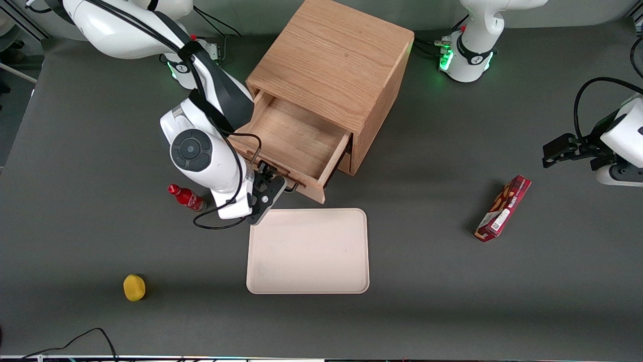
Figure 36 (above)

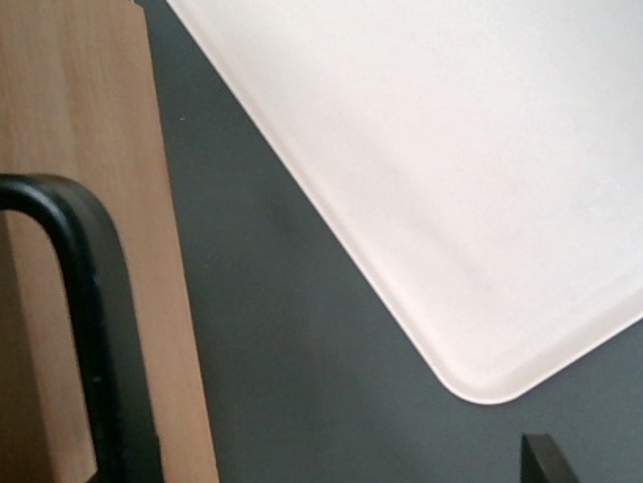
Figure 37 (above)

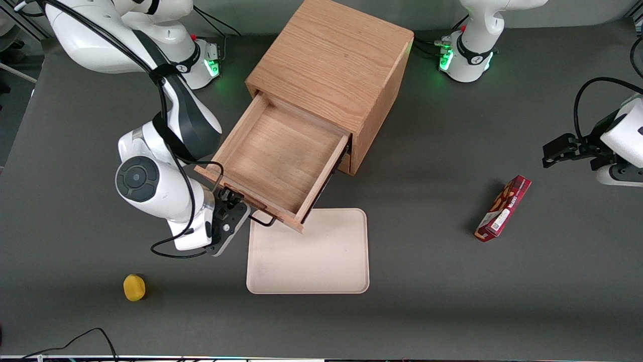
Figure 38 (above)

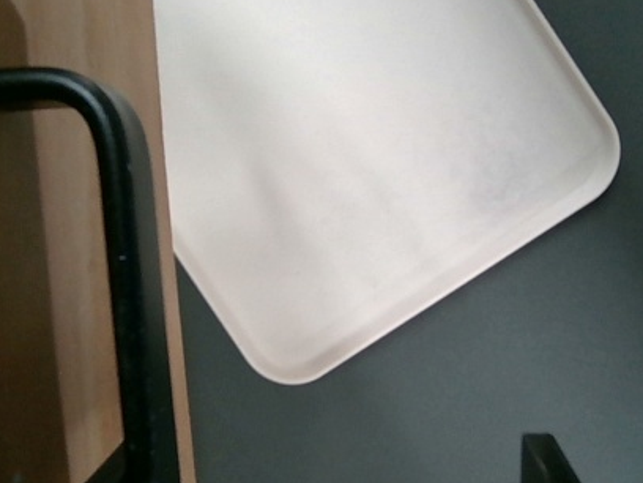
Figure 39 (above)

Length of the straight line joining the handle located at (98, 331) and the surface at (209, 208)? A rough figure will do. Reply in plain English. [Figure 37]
Approximately 29 cm.
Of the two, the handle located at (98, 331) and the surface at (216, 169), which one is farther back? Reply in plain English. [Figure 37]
The more distant is the surface at (216, 169).
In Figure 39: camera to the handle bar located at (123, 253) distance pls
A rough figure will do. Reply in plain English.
Its depth is about 13 cm.
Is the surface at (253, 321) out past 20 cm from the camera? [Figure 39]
yes
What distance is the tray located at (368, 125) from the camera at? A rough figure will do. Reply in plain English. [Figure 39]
38 cm or so.
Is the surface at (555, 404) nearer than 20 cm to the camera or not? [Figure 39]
no
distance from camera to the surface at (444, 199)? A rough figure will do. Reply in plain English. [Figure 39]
Looks like 37 cm.
